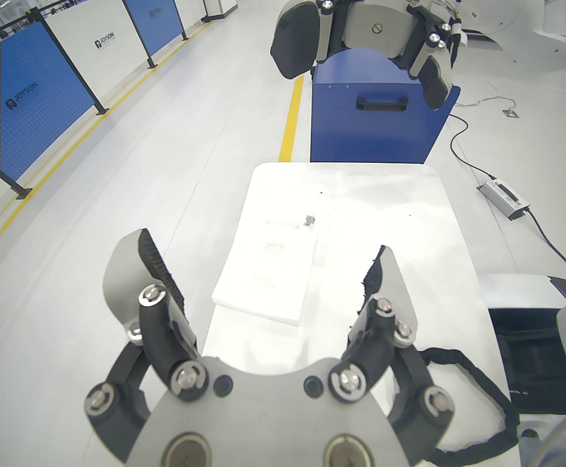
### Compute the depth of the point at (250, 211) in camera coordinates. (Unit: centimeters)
59.8 cm

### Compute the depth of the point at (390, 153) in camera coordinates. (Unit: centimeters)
72.2 cm

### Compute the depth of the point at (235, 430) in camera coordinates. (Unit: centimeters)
5.0 cm

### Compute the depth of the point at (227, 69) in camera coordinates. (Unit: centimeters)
287.2 cm

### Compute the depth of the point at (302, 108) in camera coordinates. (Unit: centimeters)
206.1 cm

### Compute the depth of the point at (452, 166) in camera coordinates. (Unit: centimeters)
146.1 cm

